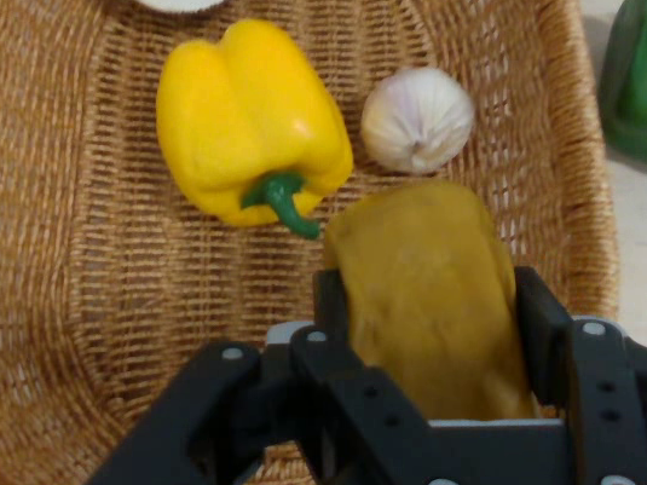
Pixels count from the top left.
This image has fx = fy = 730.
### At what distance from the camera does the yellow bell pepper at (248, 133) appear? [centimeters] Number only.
27.8

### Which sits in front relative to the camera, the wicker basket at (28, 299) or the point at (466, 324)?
point at (466, 324)

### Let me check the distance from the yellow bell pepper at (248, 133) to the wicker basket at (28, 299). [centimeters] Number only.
12.3

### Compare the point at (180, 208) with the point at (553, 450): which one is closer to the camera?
point at (553, 450)

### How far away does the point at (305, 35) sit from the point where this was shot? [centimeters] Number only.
37.0

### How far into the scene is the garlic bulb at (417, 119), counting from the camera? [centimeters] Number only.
31.0

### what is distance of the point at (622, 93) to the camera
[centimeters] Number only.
32.2

